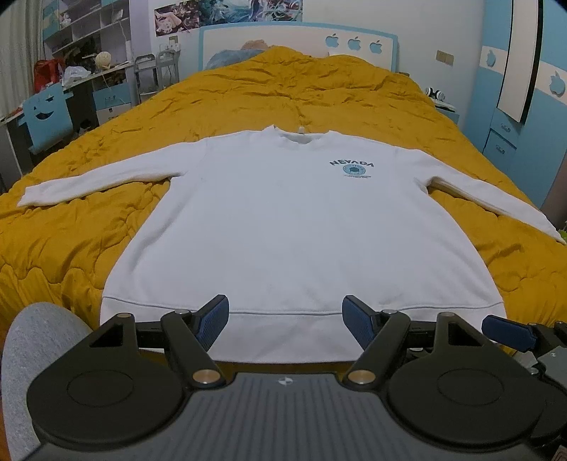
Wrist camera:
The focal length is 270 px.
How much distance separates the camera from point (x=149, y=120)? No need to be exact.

836 mm

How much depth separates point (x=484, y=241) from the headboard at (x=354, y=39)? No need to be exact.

1178 mm

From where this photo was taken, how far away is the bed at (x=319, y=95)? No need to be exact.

1095 mm

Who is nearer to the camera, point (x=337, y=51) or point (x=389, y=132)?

point (x=389, y=132)

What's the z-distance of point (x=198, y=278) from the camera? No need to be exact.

276 mm

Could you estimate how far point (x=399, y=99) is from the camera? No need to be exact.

1172 mm

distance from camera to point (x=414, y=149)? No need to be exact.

650 mm

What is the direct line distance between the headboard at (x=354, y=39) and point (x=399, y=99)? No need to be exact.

811 mm

